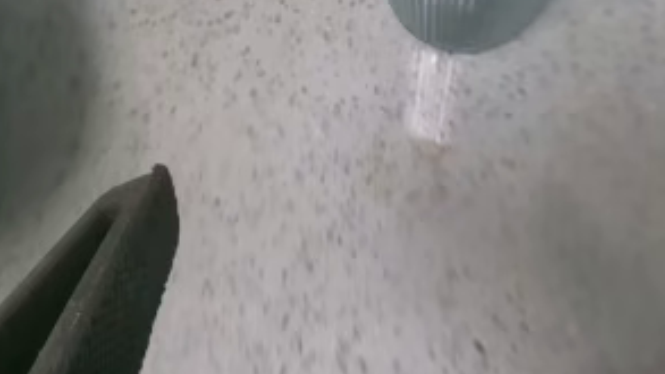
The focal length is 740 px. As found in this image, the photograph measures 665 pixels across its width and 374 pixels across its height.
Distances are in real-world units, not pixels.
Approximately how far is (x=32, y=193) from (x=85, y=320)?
0.856 ft

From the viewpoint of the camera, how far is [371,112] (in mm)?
327

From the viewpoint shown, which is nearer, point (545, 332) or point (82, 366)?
point (82, 366)

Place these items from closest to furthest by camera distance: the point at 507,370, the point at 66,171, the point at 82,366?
the point at 82,366 → the point at 507,370 → the point at 66,171

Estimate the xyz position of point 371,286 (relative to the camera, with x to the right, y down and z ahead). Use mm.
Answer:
(17, 42, 306)

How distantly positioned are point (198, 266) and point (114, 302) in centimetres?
22.0

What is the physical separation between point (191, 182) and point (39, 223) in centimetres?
6.8

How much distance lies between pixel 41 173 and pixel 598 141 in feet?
0.797

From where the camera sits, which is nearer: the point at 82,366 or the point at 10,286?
the point at 82,366

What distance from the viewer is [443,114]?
323mm

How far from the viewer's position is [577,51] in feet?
1.068

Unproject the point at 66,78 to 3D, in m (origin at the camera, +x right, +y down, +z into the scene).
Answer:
(-0.119, -0.048, 0.344)

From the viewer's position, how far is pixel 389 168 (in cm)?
31.9

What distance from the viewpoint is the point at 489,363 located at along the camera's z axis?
0.292m

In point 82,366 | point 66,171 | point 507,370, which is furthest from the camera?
point 66,171

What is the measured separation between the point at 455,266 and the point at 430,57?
0.310ft

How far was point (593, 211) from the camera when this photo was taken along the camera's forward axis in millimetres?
306

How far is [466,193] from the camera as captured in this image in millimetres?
313

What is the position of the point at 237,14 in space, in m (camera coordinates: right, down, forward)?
(-0.043, -0.078, 0.345)

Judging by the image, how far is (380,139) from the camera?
323mm

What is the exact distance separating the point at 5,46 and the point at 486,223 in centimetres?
23.2

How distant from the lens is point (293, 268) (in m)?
0.311

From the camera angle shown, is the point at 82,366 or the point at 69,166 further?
the point at 69,166
